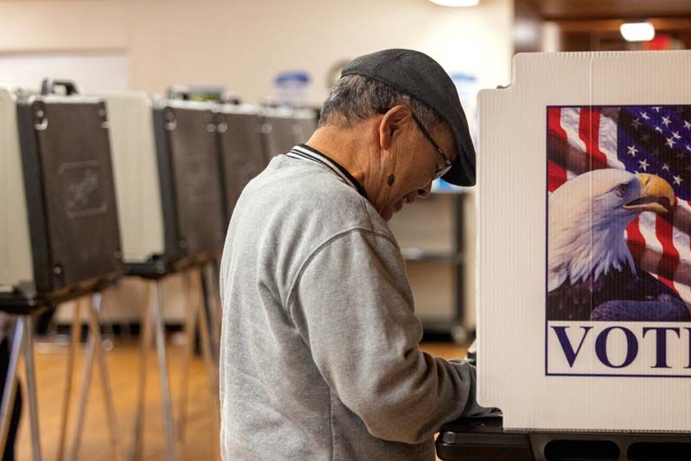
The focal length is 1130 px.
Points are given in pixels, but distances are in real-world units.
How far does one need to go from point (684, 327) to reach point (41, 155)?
1.98 meters

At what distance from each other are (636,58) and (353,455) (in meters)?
0.58

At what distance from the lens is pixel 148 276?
3.62 m

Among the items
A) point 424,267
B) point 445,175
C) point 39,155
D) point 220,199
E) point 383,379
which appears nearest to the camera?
point 383,379

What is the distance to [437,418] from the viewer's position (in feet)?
4.44

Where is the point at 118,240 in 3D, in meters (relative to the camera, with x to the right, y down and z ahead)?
(-0.65, 0.03, 3.27)

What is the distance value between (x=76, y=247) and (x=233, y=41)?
206 inches

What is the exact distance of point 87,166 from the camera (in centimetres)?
313

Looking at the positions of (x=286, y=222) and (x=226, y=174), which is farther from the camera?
(x=226, y=174)

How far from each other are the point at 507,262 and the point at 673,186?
21 cm

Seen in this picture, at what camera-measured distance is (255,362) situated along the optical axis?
1415 millimetres

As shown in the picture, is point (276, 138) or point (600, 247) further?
point (276, 138)

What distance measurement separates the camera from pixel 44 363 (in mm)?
7233

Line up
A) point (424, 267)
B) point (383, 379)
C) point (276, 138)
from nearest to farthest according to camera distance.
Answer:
1. point (383, 379)
2. point (276, 138)
3. point (424, 267)

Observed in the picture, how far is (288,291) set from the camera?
1.33m

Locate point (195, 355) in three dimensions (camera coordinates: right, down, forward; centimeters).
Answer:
(-99, 82, 745)

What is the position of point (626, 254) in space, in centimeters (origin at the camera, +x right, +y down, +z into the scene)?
(32, 3, 130)

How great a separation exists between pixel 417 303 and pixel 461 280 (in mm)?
392

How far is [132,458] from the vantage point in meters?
4.67

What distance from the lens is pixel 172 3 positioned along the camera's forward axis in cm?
808

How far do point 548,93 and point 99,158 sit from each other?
2.11m

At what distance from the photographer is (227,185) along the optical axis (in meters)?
4.47
